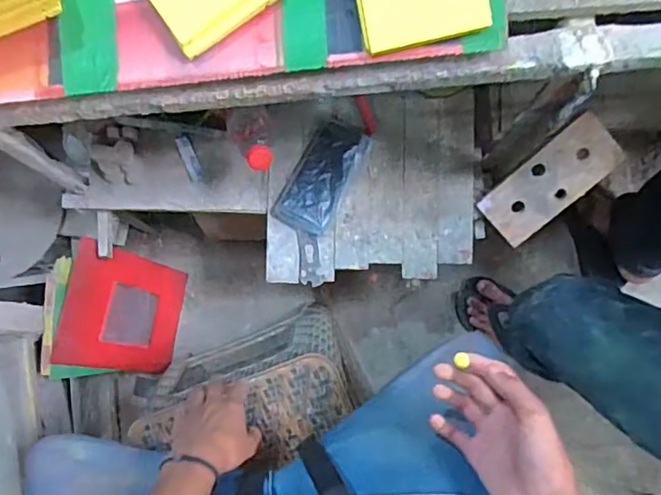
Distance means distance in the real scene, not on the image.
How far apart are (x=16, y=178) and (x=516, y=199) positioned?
928 mm

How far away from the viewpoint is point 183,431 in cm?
53.3

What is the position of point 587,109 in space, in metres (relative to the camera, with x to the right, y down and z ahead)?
(0.345, -0.183, 0.855)

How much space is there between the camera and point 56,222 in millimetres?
1113

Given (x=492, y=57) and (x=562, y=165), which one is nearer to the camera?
(x=492, y=57)

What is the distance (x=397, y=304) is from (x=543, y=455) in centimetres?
72.6

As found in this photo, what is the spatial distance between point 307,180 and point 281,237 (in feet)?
0.307

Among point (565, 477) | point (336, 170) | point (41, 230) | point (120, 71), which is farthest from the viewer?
point (41, 230)

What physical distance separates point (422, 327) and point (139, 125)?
2.121ft

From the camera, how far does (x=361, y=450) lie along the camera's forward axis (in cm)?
54.6

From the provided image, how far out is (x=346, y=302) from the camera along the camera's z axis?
1165 millimetres

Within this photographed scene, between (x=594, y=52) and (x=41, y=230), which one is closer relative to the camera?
(x=594, y=52)

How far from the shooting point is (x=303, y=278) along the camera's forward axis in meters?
0.870

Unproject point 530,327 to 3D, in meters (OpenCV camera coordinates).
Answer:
(0.228, 0.096, 0.689)

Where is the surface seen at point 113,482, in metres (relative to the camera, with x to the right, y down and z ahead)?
(-0.232, 0.252, 0.565)

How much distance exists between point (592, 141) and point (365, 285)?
0.472m

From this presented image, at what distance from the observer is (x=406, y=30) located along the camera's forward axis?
567mm

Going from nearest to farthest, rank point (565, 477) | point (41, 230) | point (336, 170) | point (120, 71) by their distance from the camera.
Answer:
point (565, 477)
point (120, 71)
point (336, 170)
point (41, 230)

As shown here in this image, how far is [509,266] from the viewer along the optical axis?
1.163 meters

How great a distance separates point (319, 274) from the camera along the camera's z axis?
0.869 metres

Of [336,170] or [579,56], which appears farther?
[336,170]

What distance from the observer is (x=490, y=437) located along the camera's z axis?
493mm

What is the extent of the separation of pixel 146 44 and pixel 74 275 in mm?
444
